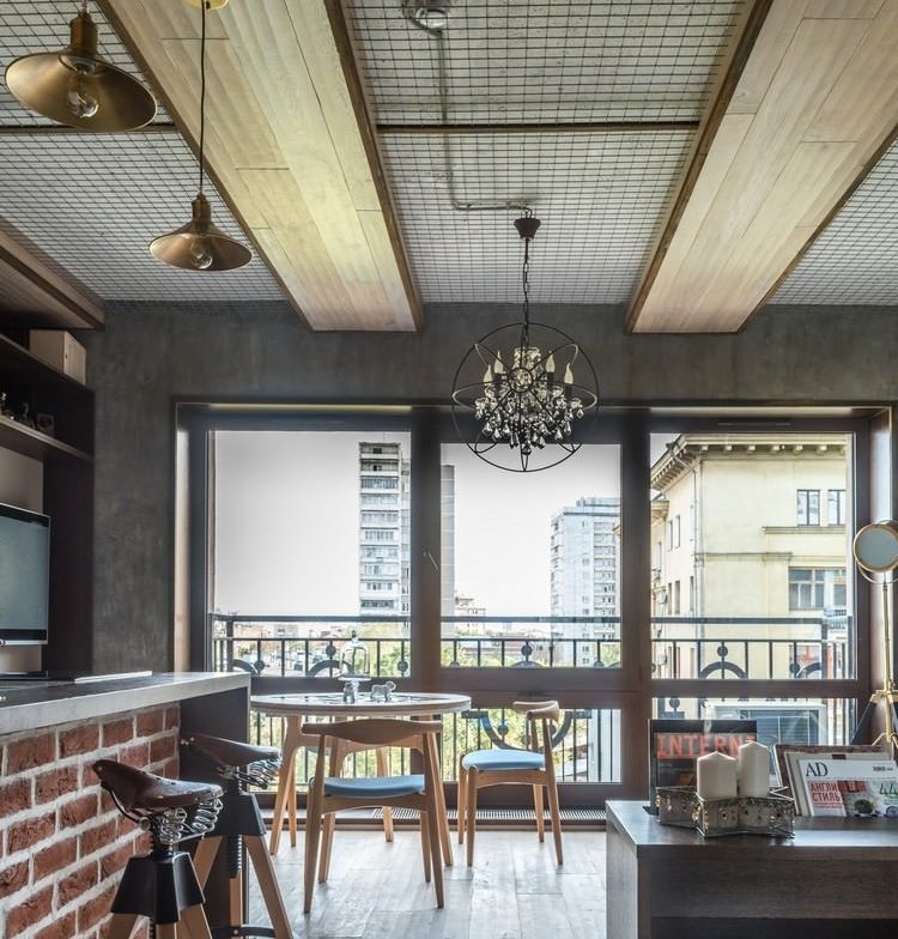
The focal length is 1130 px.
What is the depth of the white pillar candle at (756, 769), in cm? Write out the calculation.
Edge pixels: (753, 741), (754, 797)
Real size ~ 14.1 cm
Size in pixels = sqrt((754 - 753)**2 + (797 - 741)**2) = 56 px
Depth = focal length * real size / size in pixels = 1130 * 14.1 / 56 = 284.5 cm
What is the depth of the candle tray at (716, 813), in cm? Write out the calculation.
Edge pixels: (656, 809), (794, 818)
Real size ~ 34.4 cm
Size in pixels = sqrt((794 - 656)**2 + (818 - 809)**2) = 138 px
Depth = focal length * real size / size in pixels = 1130 * 34.4 / 138 = 281.7 cm
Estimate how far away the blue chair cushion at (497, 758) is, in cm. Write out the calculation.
Edge pixels: (460, 760), (544, 759)
Real size ~ 37.6 cm
Size in pixels = sqrt((544 - 460)**2 + (760 - 759)**2) = 84 px
Depth = focal length * real size / size in pixels = 1130 * 37.6 / 84 = 505.8 cm
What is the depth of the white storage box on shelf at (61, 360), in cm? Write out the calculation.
Edge pixels: (29, 332), (86, 364)
Real size ~ 32.4 cm
Size in pixels = sqrt((86 - 29)**2 + (364 - 332)**2) = 65 px
Depth = focal length * real size / size in pixels = 1130 * 32.4 / 65 = 563.3 cm
